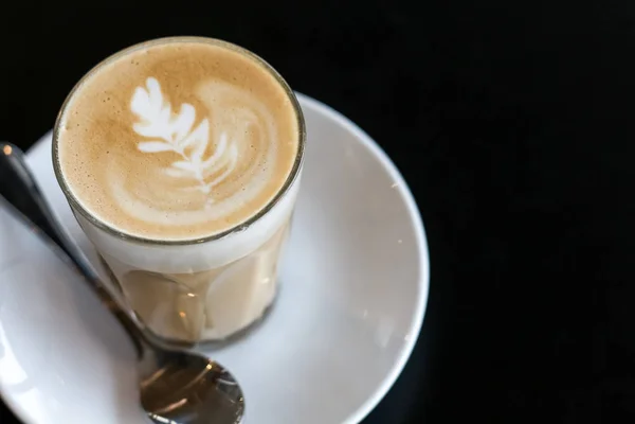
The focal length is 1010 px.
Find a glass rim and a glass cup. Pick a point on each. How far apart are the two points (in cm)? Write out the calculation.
Glass rim: at (196, 240), depth ≈ 32.2 cm
Glass cup: at (199, 264), depth ≈ 33.8 cm
Difference across the image ≈ 0.9 cm
Depth difference = 33.8 − 32.2 = 1.6 cm
Total distance = √(difference across the image² + depth difference²) = √(0.9² + 1.6²) = 1.8 cm
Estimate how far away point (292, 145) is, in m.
0.345
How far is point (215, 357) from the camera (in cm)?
38.2
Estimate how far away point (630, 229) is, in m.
0.419
